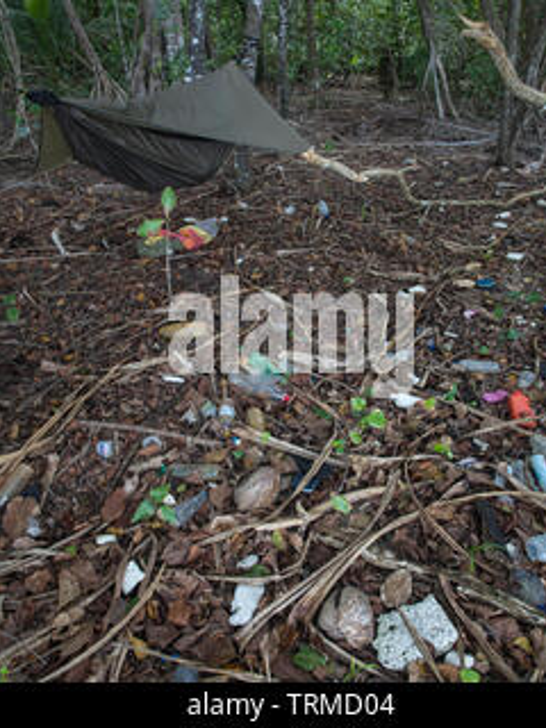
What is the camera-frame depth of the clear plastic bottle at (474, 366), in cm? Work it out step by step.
Edges: (454, 364), (501, 368)
Physical size across the line of sight ≈ 16.6 cm
Size in the image = √((501 − 454)² + (368 − 364)²) = 47 px
Focal length ≈ 510 px
Distance from the camera = focal length × physical size / size in the image = 510 × 16.6 / 47 = 180.1 cm
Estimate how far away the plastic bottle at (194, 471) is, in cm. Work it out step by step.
Edges: (167, 471), (220, 472)
Physical size across the line of sight ≈ 14.7 cm
Size in the image = √((220 − 167)² + (472 − 471)²) = 53 px
Distance from the camera = focal length × physical size / size in the image = 510 × 14.7 / 53 = 141.5 cm
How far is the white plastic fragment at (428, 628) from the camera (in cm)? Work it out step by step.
Edges: (377, 658), (455, 626)
Physical size across the line of sight ≈ 18.4 cm
Size in the image = √((455 − 377)² + (658 − 626)²) = 84 px
Distance from the camera = focal length × physical size / size in the image = 510 × 18.4 / 84 = 111.7 cm
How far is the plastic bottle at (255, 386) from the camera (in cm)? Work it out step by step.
Edges: (228, 380), (286, 389)
Physical size across the line of sight ≈ 19.5 cm
Size in the image = √((286 − 228)² + (389 − 380)²) = 59 px
Distance from the camera = focal length × physical size / size in the image = 510 × 19.5 / 59 = 168.6 cm
